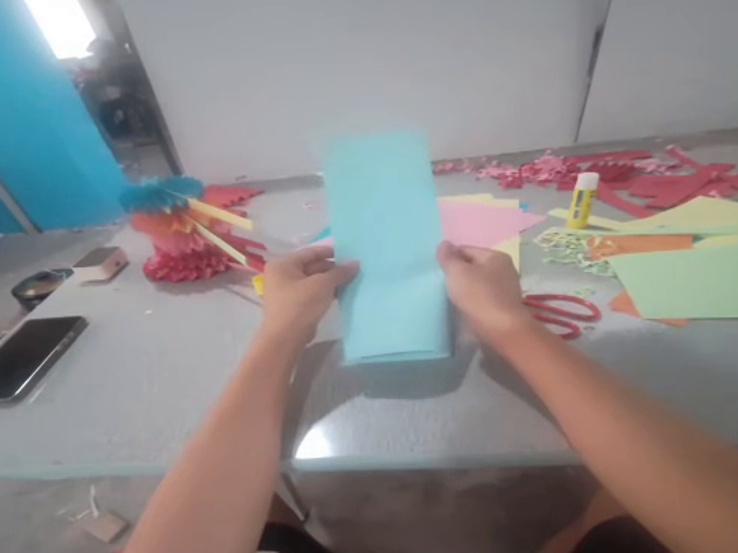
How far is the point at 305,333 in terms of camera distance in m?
0.394

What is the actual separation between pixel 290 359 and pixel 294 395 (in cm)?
6.2

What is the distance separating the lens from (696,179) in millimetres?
822

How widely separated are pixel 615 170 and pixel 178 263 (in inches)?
29.29

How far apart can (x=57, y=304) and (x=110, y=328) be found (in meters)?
0.137

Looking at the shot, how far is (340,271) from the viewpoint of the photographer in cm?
45.1

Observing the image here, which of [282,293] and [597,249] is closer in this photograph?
[282,293]

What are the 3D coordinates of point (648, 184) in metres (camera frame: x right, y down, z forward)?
(0.431, -0.184, 0.816)

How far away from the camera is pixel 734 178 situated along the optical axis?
2.657 feet

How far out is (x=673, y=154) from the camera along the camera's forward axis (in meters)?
0.956

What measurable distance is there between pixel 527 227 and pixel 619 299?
22.9cm

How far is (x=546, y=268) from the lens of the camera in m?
0.593

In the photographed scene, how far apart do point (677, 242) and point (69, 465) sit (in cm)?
70.6

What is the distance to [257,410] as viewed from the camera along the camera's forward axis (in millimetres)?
328

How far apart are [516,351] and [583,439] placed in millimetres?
89

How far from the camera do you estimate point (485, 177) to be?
0.951m

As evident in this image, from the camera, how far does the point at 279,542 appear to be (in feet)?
1.819

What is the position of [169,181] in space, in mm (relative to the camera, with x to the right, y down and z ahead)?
(-277, -173, 670)

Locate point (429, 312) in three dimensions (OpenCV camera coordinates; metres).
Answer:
(0.052, 0.043, 0.428)
